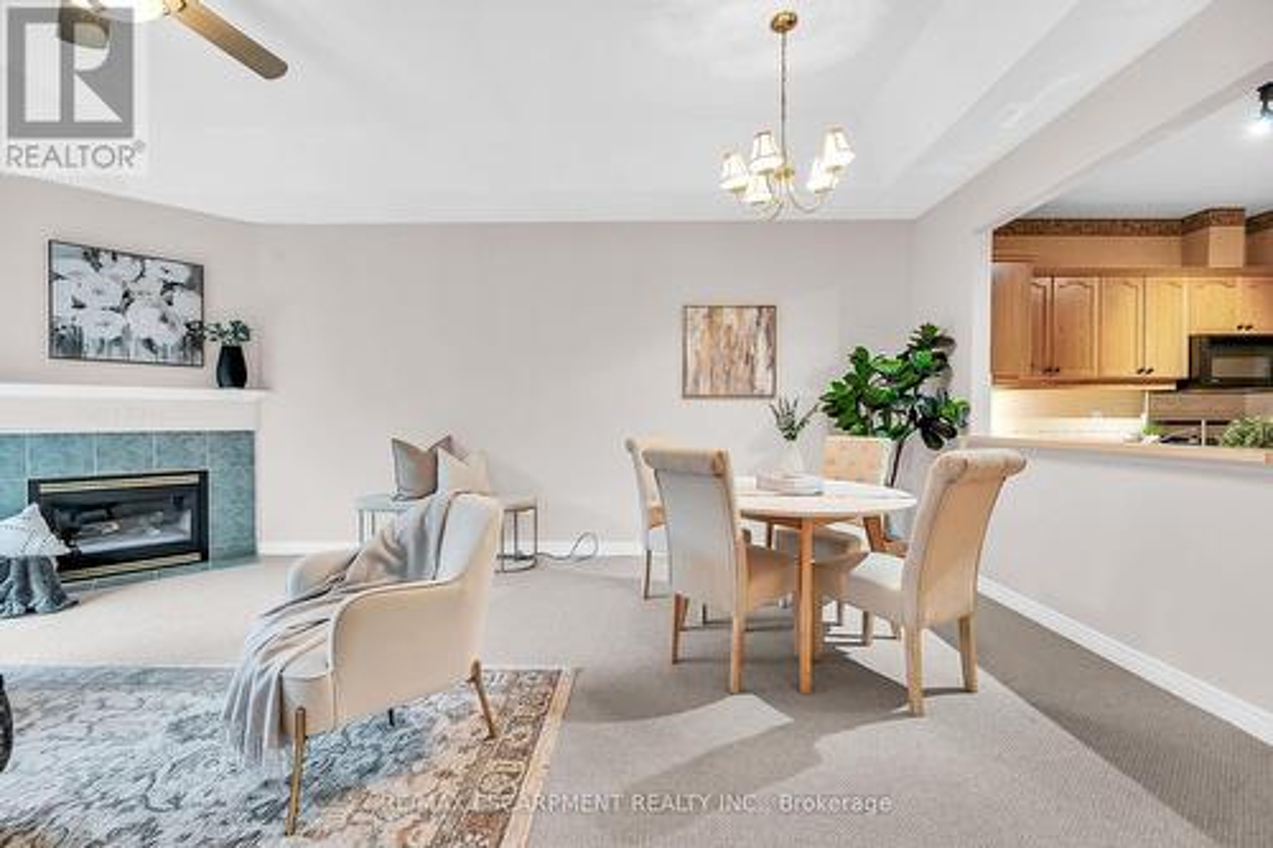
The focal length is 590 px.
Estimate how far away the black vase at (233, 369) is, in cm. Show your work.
Edges: (231, 344), (231, 389)
Real size ≈ 35.2 cm
Apparent size = 389 - 344 = 45 px
Distance = focal length * real size / apparent size = 590 * 35.2 / 45 = 461.5 cm
